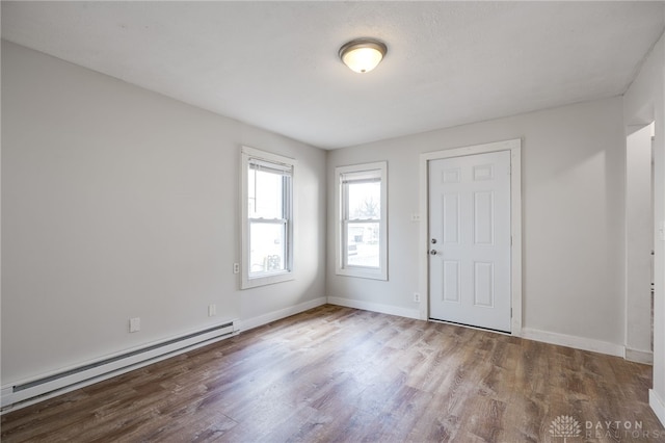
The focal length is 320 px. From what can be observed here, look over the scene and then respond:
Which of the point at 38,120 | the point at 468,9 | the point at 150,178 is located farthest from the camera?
the point at 150,178

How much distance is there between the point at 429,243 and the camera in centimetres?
429

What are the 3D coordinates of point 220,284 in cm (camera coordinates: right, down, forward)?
(-129, 73, 364)

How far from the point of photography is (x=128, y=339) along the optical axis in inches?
112

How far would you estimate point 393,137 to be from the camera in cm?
459

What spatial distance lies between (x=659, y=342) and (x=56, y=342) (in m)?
4.35

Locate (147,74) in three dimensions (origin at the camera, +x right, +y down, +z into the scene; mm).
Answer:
(-1597, -1266, 2713)

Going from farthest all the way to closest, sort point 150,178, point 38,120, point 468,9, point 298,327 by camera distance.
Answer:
point 298,327 → point 150,178 → point 38,120 → point 468,9

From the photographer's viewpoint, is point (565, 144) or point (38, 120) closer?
point (38, 120)

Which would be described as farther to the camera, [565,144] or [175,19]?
[565,144]

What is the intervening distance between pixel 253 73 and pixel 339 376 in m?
2.70

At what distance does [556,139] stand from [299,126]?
296cm

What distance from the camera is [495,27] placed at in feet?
6.77

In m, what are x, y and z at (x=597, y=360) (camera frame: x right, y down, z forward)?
(2.53, 1.32, 3.00)

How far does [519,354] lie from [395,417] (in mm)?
1777

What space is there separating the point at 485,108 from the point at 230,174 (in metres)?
3.00

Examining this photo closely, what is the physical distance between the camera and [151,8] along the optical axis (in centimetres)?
189

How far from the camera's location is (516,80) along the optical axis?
2805mm

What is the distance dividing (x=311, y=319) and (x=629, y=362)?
11.0 feet

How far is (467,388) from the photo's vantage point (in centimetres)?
249

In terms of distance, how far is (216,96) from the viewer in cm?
315

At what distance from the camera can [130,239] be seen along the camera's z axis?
9.41 feet

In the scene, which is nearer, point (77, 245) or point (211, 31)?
point (211, 31)
